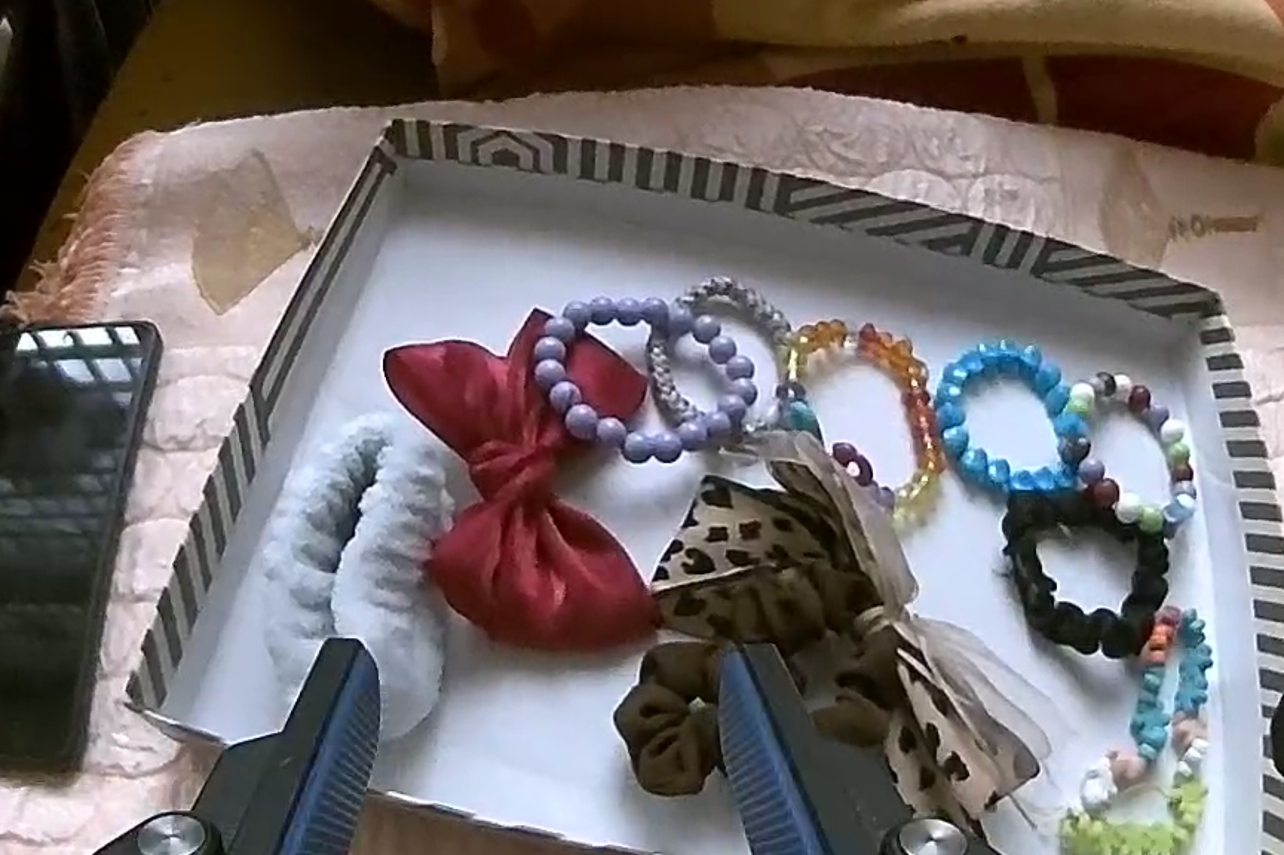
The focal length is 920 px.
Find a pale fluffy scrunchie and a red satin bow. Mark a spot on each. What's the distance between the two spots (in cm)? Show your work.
Pale fluffy scrunchie: at (354, 529), depth ≈ 22.7 cm
Red satin bow: at (520, 561), depth ≈ 24.5 cm
Difference in the image plane ≈ 4.3 cm
Depth difference = 24.5 - 22.7 = 1.8 cm
Total distance = √(difference in the image plane² + depth difference²) = √(4.3² + 1.8²) = 4.7 cm
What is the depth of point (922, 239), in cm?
30.3
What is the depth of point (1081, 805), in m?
0.218
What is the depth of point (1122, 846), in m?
0.206
